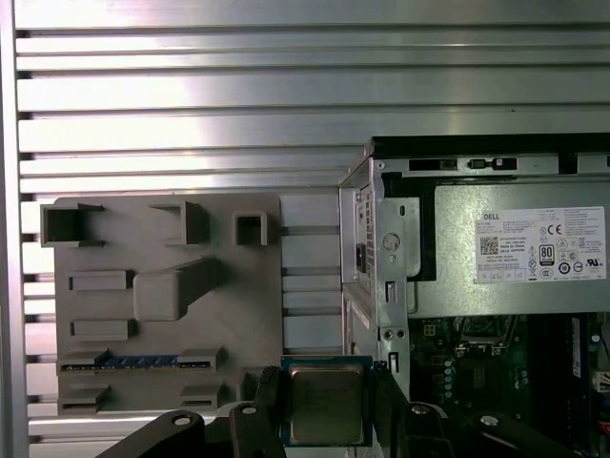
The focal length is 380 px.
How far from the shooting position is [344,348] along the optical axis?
1.180 ft

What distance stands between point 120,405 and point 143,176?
22.4 centimetres

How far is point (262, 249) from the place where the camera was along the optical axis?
1.201ft

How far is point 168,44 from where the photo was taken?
1.209ft

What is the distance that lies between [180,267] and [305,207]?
146mm

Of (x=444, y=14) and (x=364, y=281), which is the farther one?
(x=444, y=14)

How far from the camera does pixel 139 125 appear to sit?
36.8 centimetres

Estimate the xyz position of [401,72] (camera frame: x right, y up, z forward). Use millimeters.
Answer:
(96, 160, 374)

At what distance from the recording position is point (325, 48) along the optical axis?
372 millimetres

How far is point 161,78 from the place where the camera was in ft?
1.210

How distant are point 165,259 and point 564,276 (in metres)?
0.321

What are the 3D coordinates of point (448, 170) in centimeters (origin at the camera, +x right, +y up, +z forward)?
(7.8, 3.5, 20.6)

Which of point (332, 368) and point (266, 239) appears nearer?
point (332, 368)

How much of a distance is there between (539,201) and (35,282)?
435mm

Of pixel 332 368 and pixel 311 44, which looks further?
pixel 311 44

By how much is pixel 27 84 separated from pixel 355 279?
37.3 cm

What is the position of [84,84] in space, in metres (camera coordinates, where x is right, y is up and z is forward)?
(-0.218, 0.147, 0.367)

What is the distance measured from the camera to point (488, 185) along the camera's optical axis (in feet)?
0.705

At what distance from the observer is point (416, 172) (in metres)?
0.205

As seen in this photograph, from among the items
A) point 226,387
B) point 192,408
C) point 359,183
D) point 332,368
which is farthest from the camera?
point 226,387

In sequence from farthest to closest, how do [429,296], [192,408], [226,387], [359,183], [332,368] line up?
[226,387], [192,408], [359,183], [429,296], [332,368]

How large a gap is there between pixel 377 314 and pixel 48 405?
360 millimetres

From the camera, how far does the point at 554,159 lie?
0.677ft
